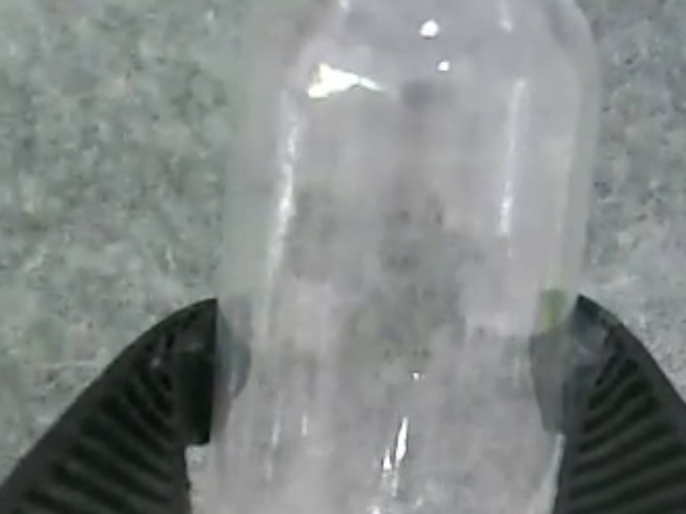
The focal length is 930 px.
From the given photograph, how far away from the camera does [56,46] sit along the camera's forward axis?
150 millimetres

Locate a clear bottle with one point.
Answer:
(409, 197)

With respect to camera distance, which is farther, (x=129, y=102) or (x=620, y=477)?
(x=129, y=102)

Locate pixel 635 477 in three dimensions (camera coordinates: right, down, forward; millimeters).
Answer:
(31, 23, 98)

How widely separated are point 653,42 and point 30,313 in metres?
0.12

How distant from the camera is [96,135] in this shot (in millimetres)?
154

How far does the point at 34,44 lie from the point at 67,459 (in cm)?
7.6

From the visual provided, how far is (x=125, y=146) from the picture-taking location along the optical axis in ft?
0.51

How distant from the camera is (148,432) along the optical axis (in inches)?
4.15

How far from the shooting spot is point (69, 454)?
100 millimetres

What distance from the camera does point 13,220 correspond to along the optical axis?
0.16 metres

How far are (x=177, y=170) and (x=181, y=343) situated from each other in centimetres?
4.4

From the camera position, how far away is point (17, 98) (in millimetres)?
151

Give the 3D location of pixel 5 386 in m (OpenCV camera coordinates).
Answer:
(-0.055, 0.021, 0.163)

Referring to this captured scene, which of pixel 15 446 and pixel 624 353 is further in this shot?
pixel 15 446

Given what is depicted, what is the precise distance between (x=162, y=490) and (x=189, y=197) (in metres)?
0.07

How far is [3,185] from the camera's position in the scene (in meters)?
0.15
